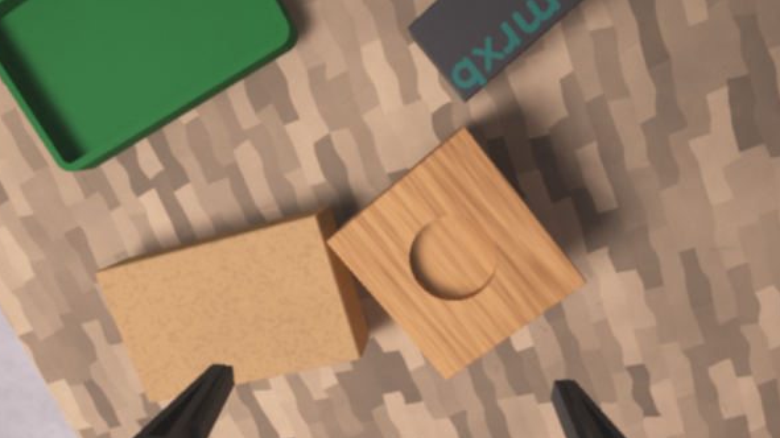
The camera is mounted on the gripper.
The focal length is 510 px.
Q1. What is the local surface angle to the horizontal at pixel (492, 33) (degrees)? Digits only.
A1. 0

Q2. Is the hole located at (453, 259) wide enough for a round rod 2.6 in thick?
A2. no

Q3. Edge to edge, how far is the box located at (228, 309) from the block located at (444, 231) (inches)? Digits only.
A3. 0.3

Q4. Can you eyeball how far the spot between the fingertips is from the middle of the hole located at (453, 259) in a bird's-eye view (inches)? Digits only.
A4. 0.6

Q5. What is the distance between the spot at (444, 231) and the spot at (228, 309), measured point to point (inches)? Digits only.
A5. 4.4

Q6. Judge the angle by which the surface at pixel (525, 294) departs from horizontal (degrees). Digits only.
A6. 0

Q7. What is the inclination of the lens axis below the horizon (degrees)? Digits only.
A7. 77

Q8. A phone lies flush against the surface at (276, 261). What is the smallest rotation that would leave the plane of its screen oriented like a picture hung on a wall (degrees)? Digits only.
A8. 90

